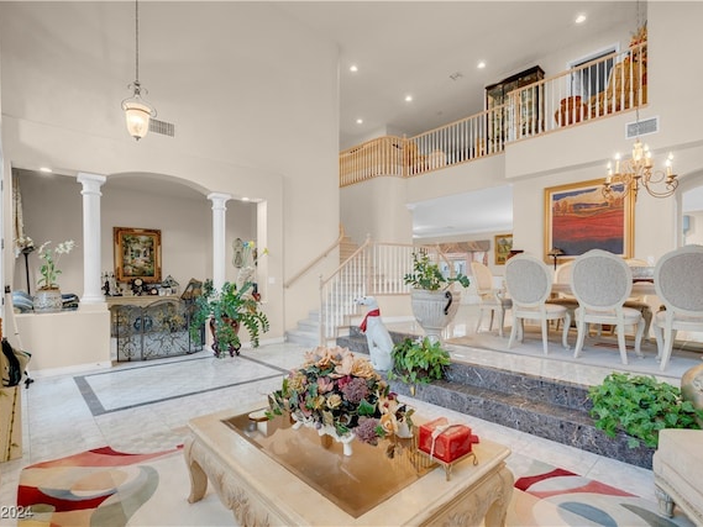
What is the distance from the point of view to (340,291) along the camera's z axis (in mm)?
5978

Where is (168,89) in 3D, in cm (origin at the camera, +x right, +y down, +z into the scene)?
(-271, -259, 537)

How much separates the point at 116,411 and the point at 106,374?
4.78 ft

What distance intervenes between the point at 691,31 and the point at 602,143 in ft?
5.30

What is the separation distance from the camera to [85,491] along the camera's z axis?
79.3 inches

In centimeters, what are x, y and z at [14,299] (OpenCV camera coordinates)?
(-430, 46, 464)

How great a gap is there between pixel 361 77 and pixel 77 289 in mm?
7733

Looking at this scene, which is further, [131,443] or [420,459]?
[131,443]

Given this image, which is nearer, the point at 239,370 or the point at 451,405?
the point at 451,405

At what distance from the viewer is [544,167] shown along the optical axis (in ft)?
20.3

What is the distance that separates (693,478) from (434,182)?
7643mm

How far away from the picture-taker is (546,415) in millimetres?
2616

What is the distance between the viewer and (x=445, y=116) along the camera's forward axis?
11.0 meters

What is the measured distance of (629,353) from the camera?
145 inches

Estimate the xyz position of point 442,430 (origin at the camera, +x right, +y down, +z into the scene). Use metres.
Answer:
(0.39, 0.71, 1.51)

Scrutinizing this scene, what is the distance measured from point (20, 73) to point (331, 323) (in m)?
5.04

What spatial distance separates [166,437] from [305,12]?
7.25 m

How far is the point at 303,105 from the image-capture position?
695 cm

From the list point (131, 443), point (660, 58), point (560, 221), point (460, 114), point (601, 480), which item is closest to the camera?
point (601, 480)

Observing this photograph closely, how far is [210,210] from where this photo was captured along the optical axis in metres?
8.89

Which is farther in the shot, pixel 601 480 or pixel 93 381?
pixel 93 381

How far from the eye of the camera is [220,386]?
390cm

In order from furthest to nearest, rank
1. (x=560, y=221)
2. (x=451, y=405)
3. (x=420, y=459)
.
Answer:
1. (x=560, y=221)
2. (x=451, y=405)
3. (x=420, y=459)
